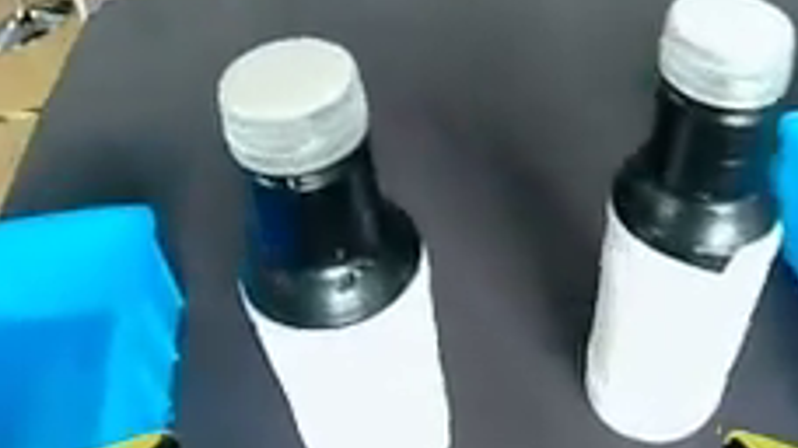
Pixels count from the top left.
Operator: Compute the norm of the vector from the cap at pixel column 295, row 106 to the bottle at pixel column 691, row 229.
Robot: Straight line: 130 millimetres.
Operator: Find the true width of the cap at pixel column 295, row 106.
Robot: About 37 millimetres, judging by the image.
